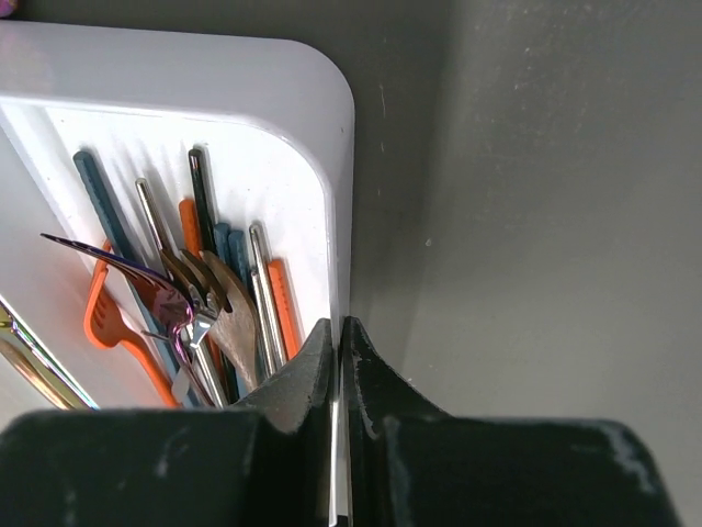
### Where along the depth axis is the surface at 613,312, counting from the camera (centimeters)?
Maybe 14.7 cm.

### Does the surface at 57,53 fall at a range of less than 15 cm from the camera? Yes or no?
yes

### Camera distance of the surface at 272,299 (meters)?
It's roughly 0.154 m from the lens.

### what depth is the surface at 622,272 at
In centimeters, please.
The depth is 13.4 cm.

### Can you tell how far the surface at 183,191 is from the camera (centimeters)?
Its depth is about 13.1 cm.

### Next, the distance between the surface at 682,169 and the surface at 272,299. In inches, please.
Around 5.0 in, point to point.

